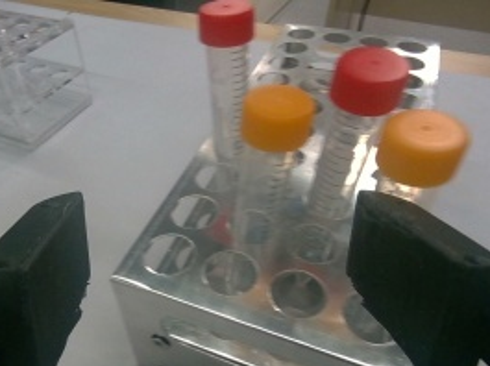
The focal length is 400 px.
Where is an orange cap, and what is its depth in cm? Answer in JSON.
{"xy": [278, 106], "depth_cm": 11.3}
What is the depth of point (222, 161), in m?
0.18
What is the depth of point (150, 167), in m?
0.30
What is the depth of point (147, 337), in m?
0.17
